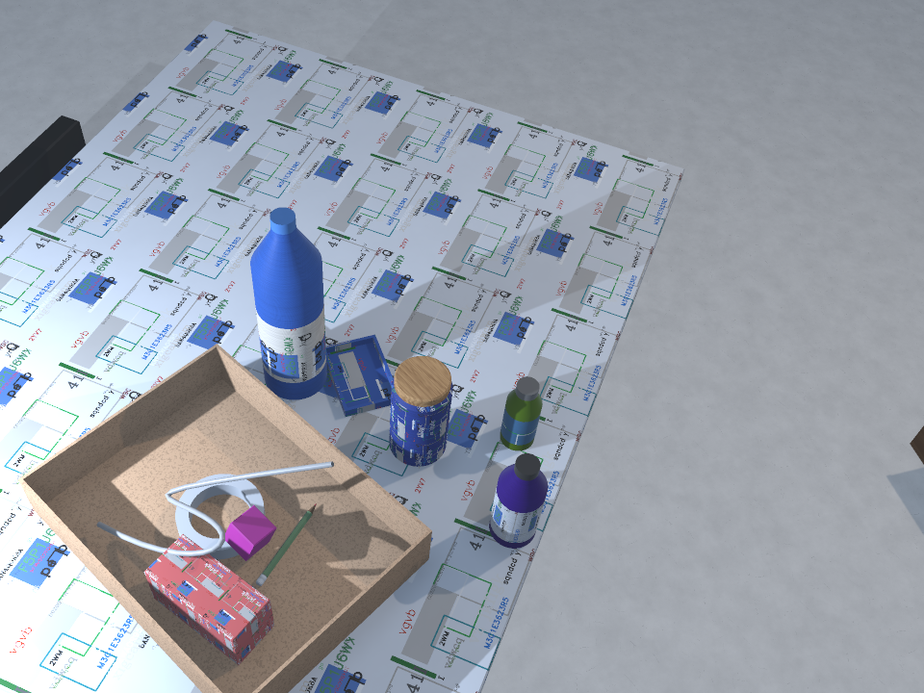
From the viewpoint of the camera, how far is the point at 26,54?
325.5cm

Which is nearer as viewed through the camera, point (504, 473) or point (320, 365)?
point (504, 473)

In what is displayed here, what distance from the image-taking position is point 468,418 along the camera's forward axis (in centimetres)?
139.5

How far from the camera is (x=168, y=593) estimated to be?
1.13m

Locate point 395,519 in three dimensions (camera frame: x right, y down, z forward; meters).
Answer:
(-0.084, 0.216, 1.247)

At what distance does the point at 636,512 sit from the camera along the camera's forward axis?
2.37 m

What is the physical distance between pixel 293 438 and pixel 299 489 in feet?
0.24

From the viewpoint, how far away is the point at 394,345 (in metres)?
1.47

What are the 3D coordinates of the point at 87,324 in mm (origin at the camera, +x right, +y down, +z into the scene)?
(-542, -31, 1444)

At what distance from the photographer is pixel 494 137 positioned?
1778mm

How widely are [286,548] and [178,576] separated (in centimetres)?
14.7

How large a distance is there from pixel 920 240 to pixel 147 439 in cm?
253.2

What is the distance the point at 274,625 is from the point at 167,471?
10.27 inches

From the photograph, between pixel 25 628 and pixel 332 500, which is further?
pixel 332 500

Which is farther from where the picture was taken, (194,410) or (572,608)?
(572,608)

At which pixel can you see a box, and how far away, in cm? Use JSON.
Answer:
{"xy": [211, 600], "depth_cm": 112.0}

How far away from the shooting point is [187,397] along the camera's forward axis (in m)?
1.36

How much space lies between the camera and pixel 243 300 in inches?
58.88
